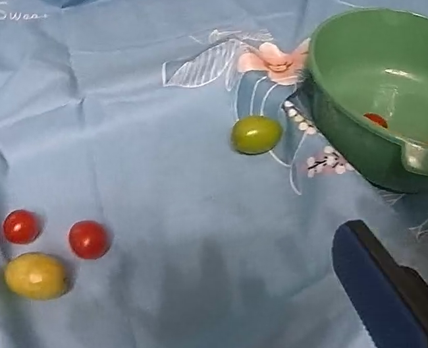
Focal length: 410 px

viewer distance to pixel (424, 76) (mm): 398
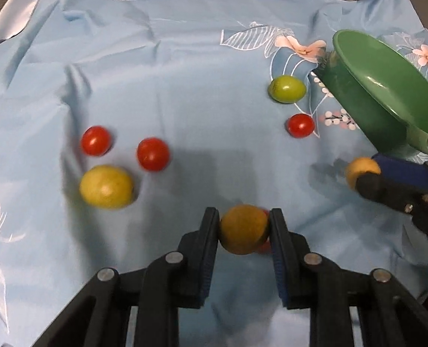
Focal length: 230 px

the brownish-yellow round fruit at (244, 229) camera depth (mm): 105
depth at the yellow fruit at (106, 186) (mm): 152
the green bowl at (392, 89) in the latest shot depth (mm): 282
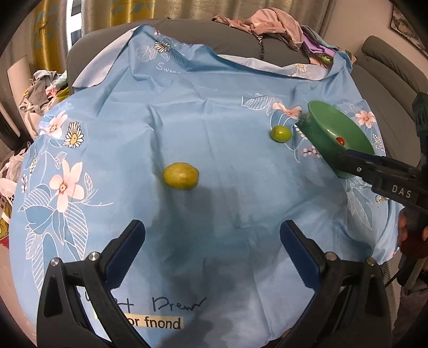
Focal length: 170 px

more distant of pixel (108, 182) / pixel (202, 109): pixel (202, 109)
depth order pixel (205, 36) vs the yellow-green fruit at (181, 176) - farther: pixel (205, 36)
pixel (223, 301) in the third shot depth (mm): 121
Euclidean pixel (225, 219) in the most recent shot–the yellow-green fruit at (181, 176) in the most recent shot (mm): 75
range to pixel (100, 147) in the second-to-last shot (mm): 184
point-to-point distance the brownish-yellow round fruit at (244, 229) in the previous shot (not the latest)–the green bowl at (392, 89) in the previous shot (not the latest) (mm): 374
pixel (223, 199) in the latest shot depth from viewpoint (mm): 213
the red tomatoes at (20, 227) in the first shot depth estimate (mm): 282
